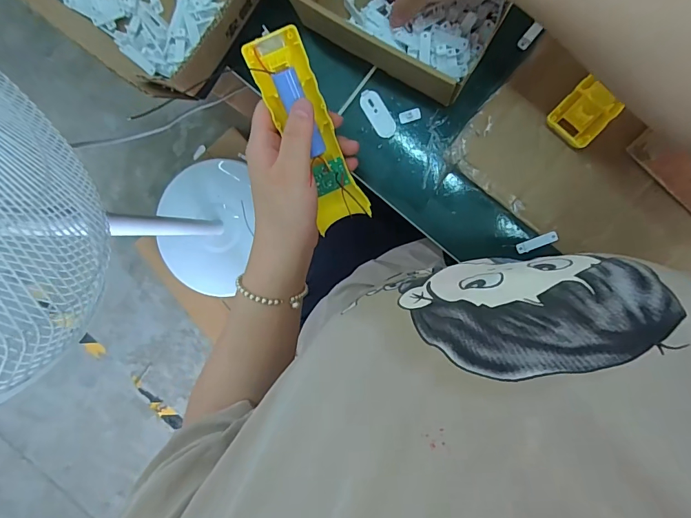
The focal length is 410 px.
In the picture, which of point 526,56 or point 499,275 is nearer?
point 499,275

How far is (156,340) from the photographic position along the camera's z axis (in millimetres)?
1261

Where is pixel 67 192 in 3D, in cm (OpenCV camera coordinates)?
(-25.9, -6.2, 37.9)

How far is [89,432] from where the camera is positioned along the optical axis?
1355 millimetres

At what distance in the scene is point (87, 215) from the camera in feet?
1.261

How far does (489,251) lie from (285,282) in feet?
0.685

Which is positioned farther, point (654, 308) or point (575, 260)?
point (575, 260)

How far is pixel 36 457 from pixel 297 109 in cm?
166.1

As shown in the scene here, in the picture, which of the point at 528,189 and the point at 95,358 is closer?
the point at 528,189

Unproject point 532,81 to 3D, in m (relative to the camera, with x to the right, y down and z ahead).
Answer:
(0.171, -0.163, 0.373)

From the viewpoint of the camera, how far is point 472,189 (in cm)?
39.6

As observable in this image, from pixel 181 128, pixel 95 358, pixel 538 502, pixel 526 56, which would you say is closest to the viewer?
pixel 538 502

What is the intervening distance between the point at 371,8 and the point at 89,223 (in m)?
0.334

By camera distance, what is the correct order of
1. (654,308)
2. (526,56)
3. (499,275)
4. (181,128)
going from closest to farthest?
1. (654,308)
2. (499,275)
3. (526,56)
4. (181,128)

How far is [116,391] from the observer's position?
128.5 centimetres

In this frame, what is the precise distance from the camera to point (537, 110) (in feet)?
1.227

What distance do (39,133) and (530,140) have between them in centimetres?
44.6

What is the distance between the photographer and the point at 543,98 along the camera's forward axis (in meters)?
0.371

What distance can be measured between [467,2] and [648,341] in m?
0.325

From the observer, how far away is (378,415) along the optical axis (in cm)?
18.7

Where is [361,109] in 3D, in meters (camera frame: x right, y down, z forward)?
(0.016, -0.148, 0.402)

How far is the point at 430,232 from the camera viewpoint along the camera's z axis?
0.408 m

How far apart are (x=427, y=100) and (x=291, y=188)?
185mm
